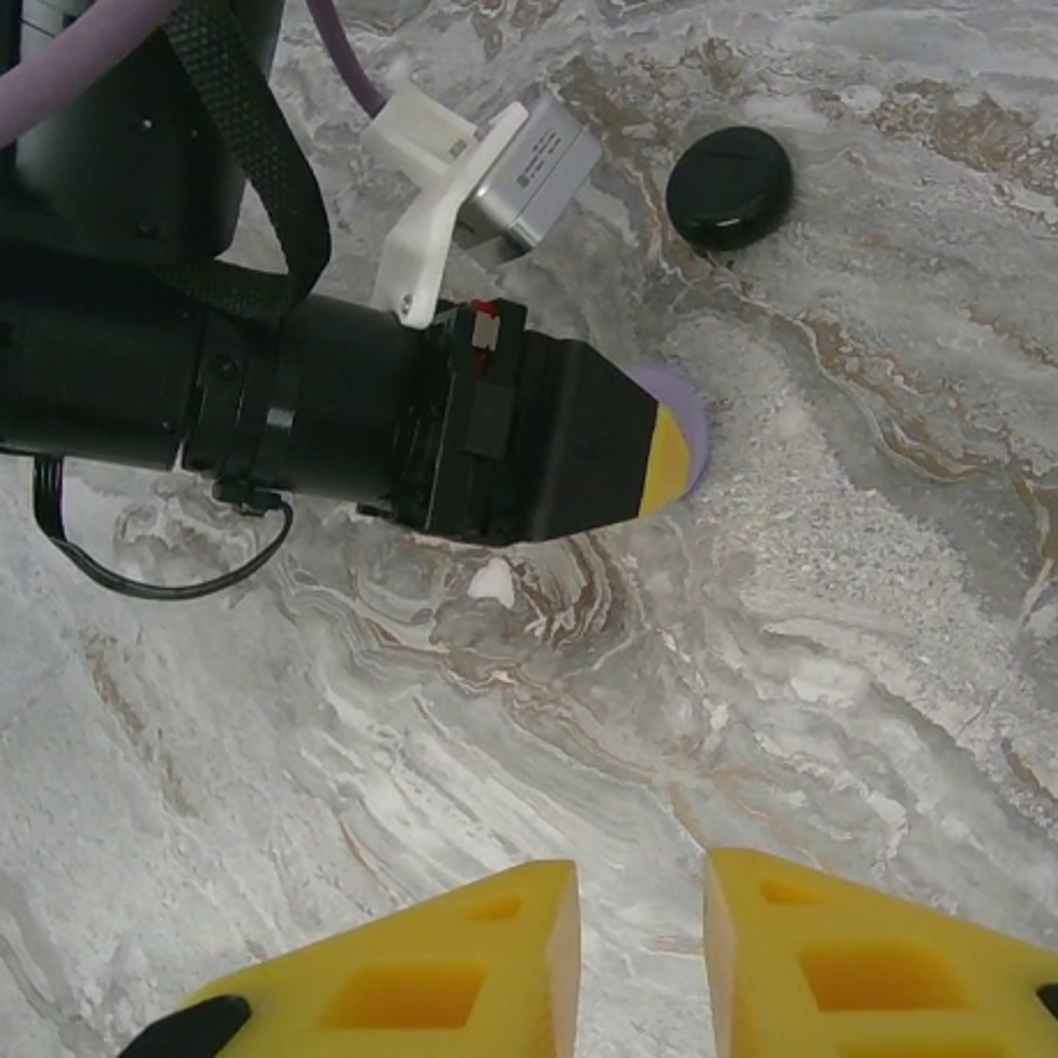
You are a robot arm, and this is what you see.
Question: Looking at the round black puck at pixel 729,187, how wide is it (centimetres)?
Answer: Roughly 4.9 cm

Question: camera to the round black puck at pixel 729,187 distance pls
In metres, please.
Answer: Roughly 0.336 m

